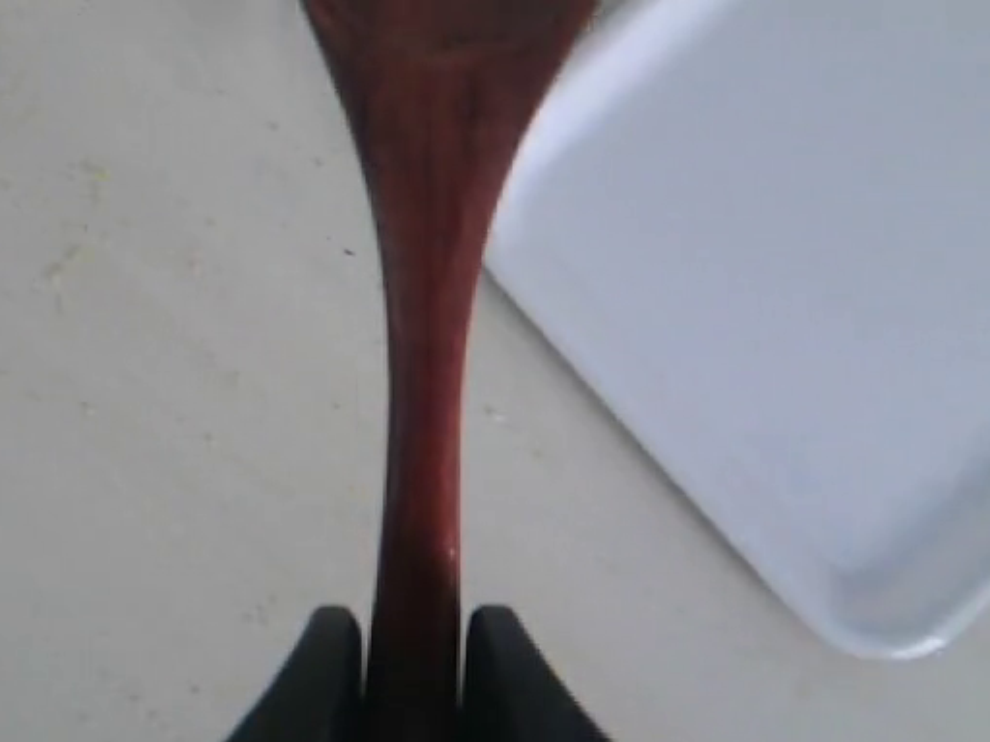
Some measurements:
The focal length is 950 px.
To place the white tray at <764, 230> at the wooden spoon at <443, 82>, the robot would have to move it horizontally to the left in the image.
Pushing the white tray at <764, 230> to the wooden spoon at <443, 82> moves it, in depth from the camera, closer
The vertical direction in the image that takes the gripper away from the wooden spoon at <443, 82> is down.
